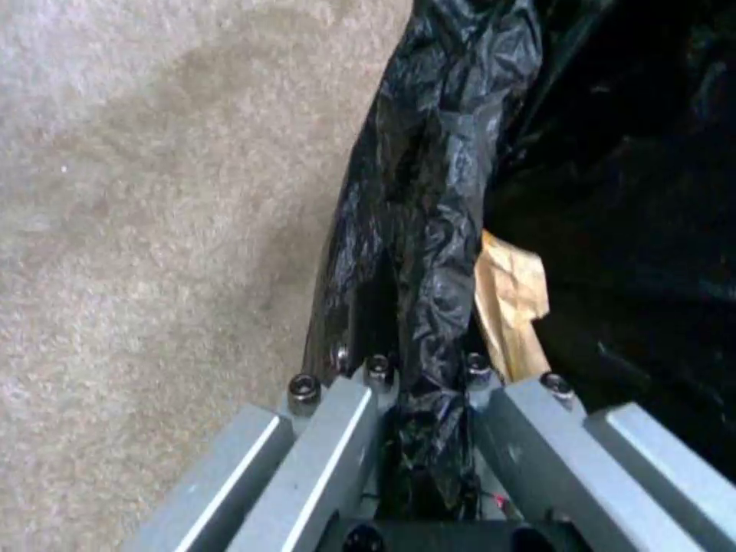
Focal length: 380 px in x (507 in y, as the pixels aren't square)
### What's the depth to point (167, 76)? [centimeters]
33.4

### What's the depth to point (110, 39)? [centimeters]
31.6

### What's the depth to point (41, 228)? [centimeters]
27.7

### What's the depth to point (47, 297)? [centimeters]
27.3

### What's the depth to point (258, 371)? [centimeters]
33.4

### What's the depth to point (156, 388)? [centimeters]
29.7

